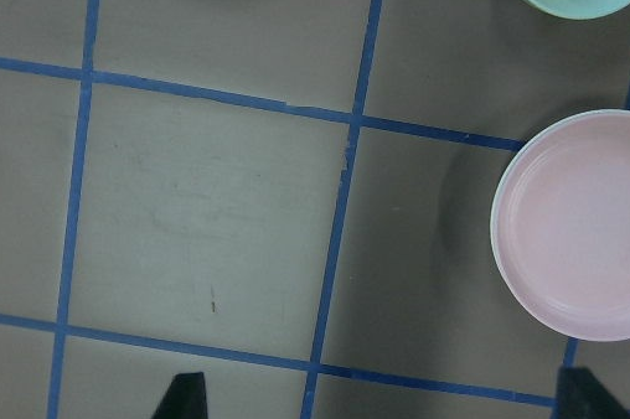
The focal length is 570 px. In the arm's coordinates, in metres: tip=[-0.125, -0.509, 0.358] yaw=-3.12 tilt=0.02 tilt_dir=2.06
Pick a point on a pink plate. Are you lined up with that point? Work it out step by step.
Pink plate: at (607, 218)
Going straight down, the gripper lands at: (343, 190)
Error right in the picture ≈ 0.239 m
Error up in the picture ≈ -0.028 m
Picture right, in the arm's axes = (cos(yaw), sin(yaw)) = (cos(-3.12), sin(-3.12)) = (-1.000, -0.022)
Picture up, in the arm's axes = (-sin(yaw), cos(yaw)) = (0.022, -1.000)
Move = error right × picture right + error up × picture up = 0.239 × (-1.000, -0.022) + (-0.028) × (0.022, -1.000) = (-0.240, 0.023) m
Goal = tip + move = (-0.125, -0.509) + (-0.240, 0.023) = (-0.365, -0.486) m
Length of the move = √((-0.240)² + 0.023²) = 0.241 m
Lined up (within 0.02 m)? 0.241 ≥ 0.02, so no
